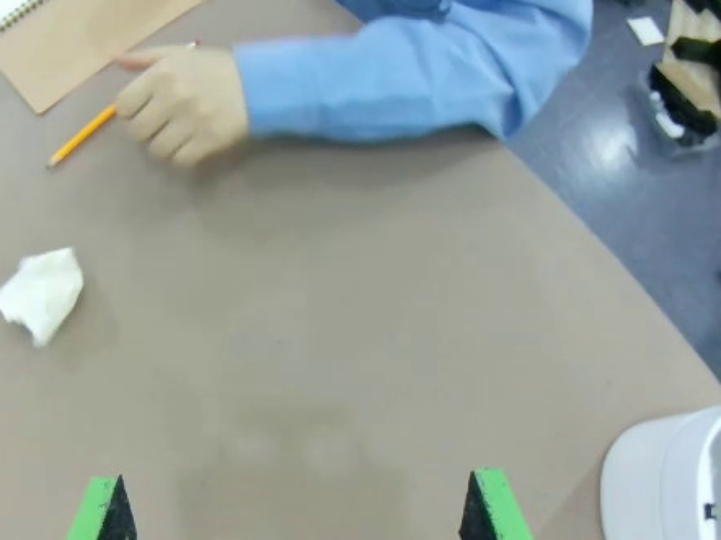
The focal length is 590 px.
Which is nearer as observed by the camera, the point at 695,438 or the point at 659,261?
the point at 695,438

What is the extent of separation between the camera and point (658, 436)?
1.313 feet

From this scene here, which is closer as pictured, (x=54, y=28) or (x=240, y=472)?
(x=240, y=472)

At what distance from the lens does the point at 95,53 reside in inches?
20.23

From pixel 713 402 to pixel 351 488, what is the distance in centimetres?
36.0

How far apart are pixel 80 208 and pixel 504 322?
0.37 meters

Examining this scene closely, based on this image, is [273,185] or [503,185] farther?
[503,185]

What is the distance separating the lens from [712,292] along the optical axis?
1.57 meters

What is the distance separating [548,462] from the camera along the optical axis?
45.2cm

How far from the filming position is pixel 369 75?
43.8 centimetres

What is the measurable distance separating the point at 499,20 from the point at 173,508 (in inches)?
18.67

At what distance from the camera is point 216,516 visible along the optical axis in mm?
404

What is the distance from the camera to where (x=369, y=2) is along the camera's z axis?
60.9cm

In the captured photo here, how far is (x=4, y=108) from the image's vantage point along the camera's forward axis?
0.48 meters

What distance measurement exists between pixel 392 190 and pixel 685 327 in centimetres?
137.8

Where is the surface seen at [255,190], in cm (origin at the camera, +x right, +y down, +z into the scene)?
(-8.7, -6.8, 49.0)

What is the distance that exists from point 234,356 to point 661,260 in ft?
4.89

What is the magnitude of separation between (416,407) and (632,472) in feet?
0.59

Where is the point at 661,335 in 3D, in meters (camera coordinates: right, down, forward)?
(0.283, 0.055, 0.504)

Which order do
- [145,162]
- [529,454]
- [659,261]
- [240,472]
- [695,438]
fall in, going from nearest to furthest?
[695,438] < [240,472] < [529,454] < [145,162] < [659,261]

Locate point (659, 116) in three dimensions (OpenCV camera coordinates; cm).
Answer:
(92.1, -48.1, 162.4)

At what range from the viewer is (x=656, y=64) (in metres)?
1.68

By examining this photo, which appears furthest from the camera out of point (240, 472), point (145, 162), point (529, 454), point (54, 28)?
point (54, 28)
